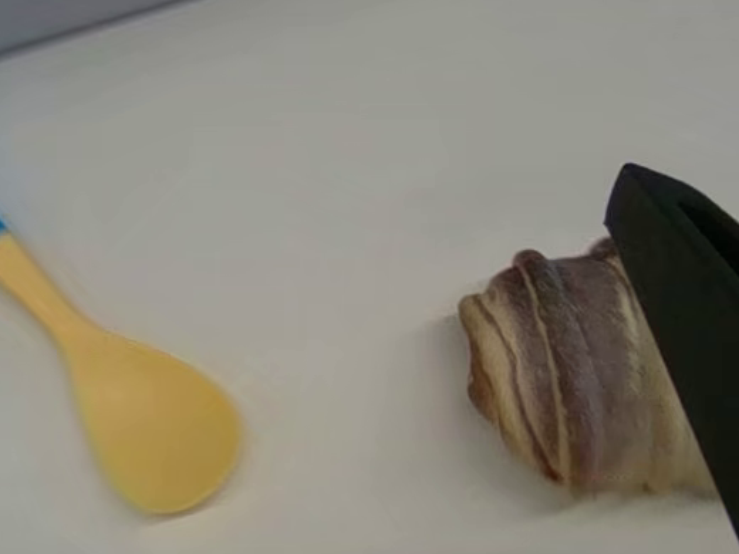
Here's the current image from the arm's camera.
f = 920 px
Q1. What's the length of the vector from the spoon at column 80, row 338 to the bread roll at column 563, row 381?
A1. 143 mm

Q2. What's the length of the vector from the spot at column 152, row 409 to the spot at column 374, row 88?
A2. 133 mm

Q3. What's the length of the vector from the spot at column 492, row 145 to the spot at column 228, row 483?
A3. 141 mm

